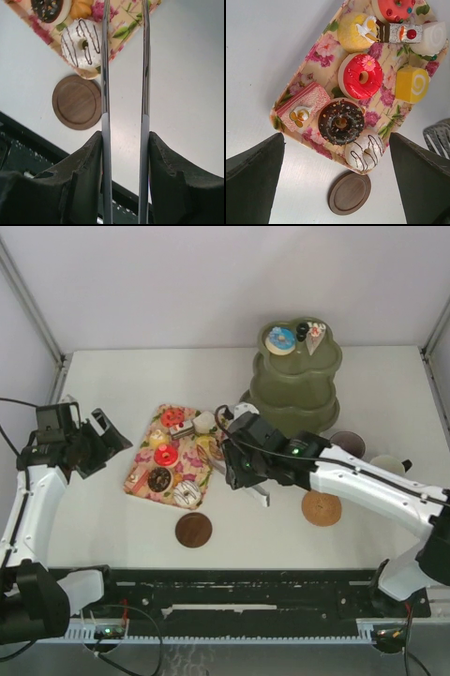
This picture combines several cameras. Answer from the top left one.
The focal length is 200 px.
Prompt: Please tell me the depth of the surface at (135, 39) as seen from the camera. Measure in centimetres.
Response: 28.8

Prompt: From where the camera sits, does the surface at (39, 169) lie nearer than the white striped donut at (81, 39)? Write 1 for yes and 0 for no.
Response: 0

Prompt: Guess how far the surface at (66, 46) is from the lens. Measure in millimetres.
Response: 286

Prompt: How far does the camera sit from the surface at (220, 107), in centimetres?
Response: 27.1

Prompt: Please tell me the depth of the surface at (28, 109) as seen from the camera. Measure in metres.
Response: 0.367

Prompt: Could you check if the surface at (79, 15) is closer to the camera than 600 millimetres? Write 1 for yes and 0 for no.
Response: 1

